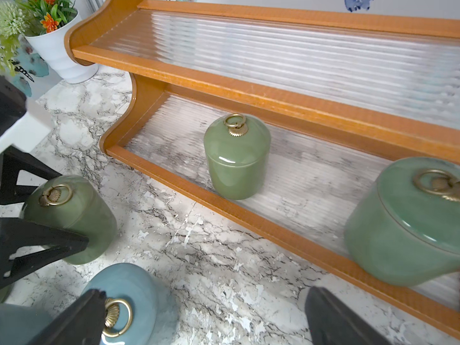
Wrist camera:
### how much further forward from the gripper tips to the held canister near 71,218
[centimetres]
The held canister near 71,218 is 11.2 centimetres ahead.

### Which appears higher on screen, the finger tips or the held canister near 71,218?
In the frame, the held canister near 71,218 appears higher than the finger tips.

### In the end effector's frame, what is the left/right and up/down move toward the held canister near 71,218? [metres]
It's 0.134 metres left and 0.039 metres down.

